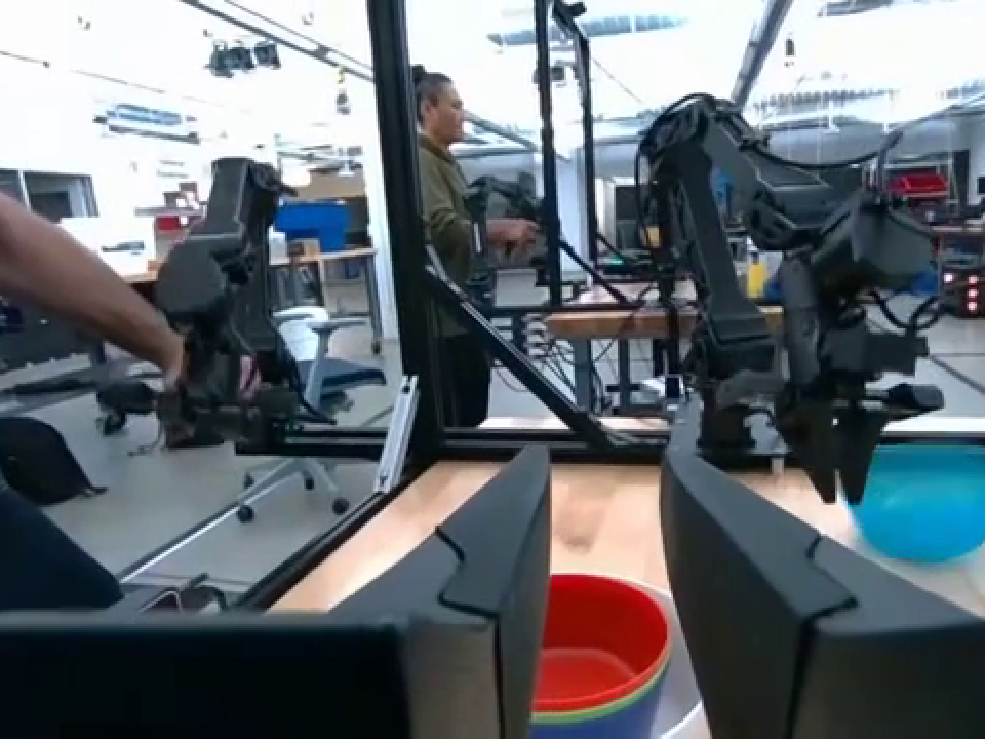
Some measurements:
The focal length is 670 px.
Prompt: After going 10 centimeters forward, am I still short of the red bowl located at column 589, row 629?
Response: yes

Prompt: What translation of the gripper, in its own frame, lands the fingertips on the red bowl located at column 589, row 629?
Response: right: 1.2 centimeters, then down: 21.2 centimeters, then forward: 20.2 centimeters

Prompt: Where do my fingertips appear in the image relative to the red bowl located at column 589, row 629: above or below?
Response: above

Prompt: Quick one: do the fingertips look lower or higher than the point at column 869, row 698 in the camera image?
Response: higher

